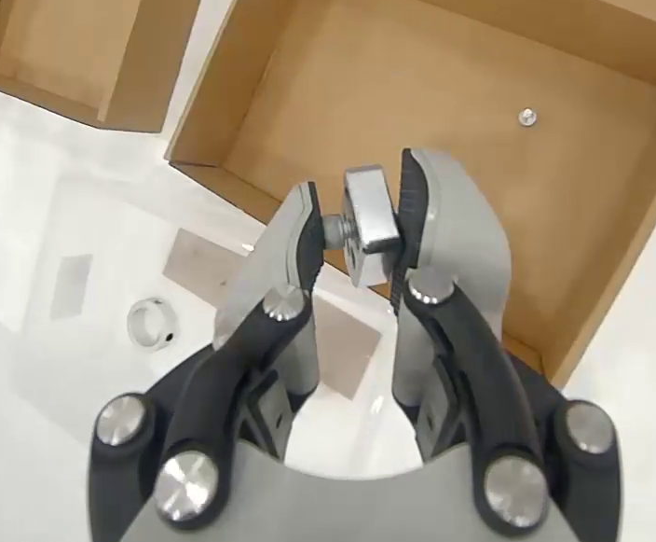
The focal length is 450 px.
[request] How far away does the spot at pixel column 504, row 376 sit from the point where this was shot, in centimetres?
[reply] 7.6
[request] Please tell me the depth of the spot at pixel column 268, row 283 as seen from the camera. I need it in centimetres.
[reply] 9.9
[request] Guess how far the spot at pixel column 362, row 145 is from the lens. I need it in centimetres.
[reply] 34.7
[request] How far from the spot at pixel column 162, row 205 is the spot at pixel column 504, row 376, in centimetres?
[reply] 40.9
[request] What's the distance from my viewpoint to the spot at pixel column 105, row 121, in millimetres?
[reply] 369
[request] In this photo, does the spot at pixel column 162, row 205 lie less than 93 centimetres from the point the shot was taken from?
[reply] Yes
